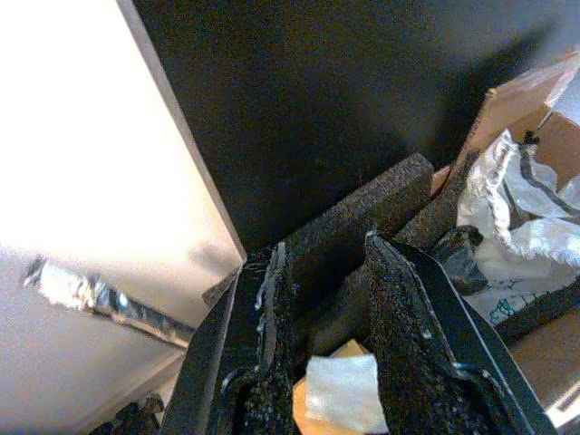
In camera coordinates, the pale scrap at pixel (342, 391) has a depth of 0.379 m.
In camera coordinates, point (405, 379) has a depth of 0.074 m.
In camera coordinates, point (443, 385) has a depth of 0.061 m.
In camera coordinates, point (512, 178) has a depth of 0.375 m.
